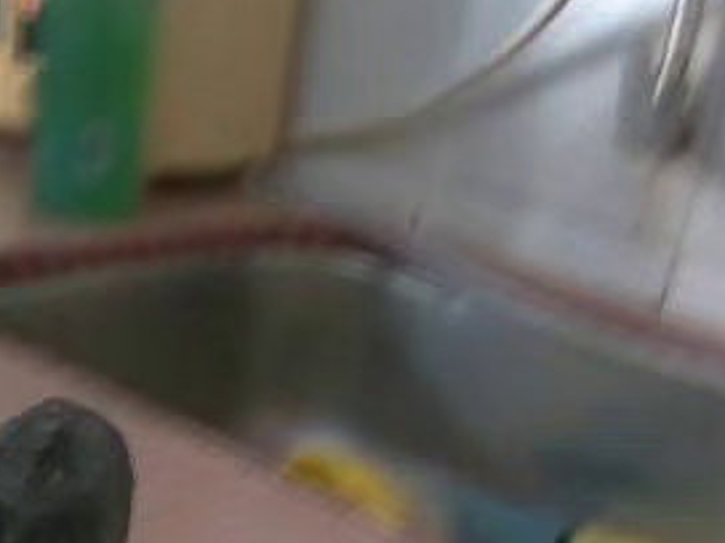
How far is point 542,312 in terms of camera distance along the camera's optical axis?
2.081ft

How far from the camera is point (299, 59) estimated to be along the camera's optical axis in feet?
2.676

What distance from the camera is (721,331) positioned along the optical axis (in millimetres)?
650

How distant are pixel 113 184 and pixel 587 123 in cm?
30.0

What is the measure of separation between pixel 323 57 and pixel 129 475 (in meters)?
0.726

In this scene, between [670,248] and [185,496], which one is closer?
[185,496]

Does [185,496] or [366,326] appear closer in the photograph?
[185,496]

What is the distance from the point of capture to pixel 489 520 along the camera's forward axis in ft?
1.731

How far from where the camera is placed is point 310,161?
0.819 metres

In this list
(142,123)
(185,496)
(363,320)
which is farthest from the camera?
(363,320)

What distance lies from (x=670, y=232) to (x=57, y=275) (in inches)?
14.61

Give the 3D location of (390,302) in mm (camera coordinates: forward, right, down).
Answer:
(690, 18, 21)

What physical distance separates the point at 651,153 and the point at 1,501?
0.588 metres

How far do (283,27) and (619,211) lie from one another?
267 millimetres

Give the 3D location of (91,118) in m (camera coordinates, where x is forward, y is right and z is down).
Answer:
(0.593, -0.144, -0.080)

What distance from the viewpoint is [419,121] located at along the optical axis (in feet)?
2.512

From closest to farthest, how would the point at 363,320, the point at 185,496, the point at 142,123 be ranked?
the point at 185,496
the point at 142,123
the point at 363,320

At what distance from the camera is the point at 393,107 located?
77.8 centimetres

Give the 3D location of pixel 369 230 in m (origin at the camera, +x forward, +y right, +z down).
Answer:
(0.717, 0.005, -0.026)

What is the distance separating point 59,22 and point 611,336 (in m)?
0.343

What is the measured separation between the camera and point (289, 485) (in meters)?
0.347

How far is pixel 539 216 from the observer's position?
0.726 m
